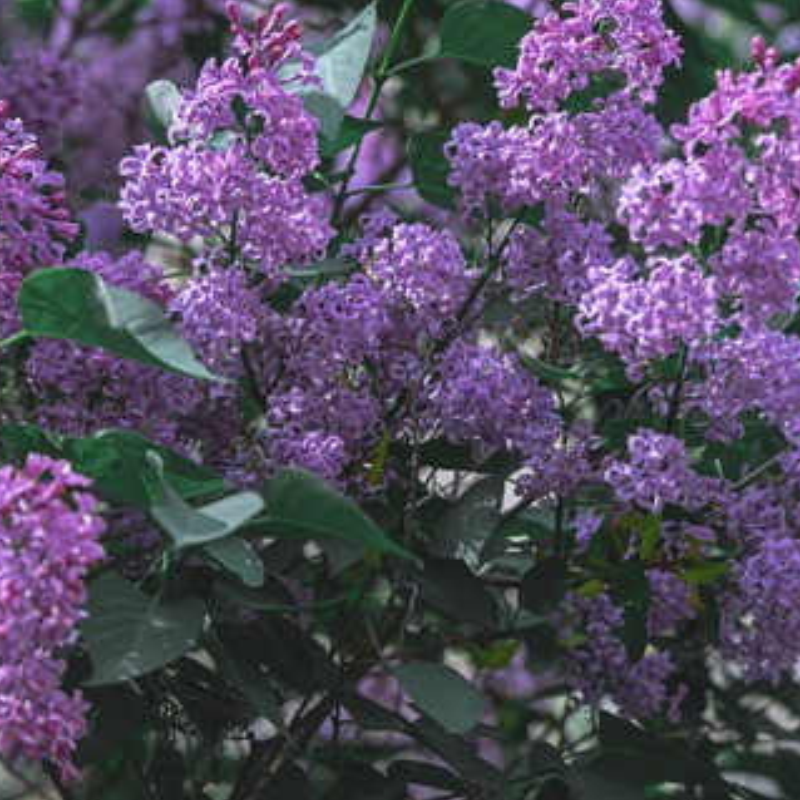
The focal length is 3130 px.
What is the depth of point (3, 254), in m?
1.119
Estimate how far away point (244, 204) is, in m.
1.110
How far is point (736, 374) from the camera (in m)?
1.105
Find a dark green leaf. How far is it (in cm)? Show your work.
Position in the image: (121, 465)
Endpoints: (6, 435), (221, 490)
Apparent size = √((221 − 6)² + (490 − 435)²) = 222 px
Real size ≈ 7.5 cm
Depth = focal length × real size / apparent size = 3130 × 7.5 / 222 = 105.7 cm
